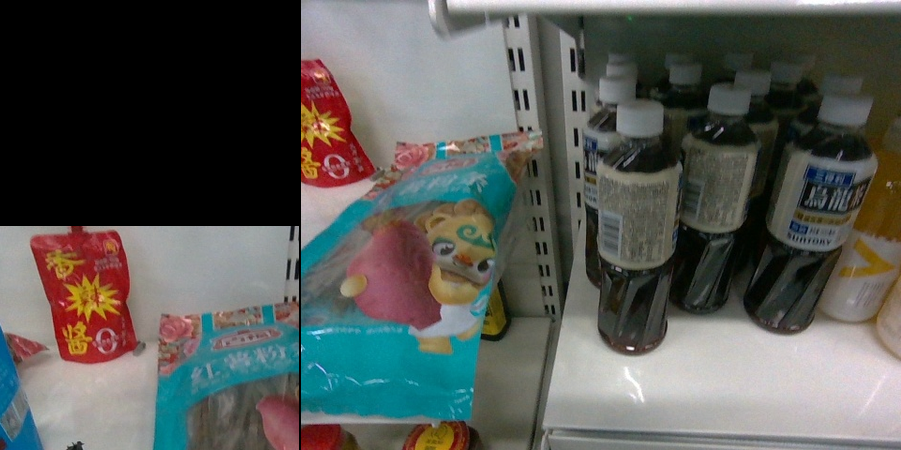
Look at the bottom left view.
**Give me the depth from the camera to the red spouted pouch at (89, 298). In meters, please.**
Around 0.466 meters.

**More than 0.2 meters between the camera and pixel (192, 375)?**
Yes

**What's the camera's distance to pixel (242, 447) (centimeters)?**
Roughly 26.6 centimeters from the viewpoint.

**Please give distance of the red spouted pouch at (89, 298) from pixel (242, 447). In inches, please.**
Roughly 10.6 inches.

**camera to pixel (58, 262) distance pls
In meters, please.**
Maybe 0.450 meters.

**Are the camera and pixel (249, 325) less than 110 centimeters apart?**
Yes

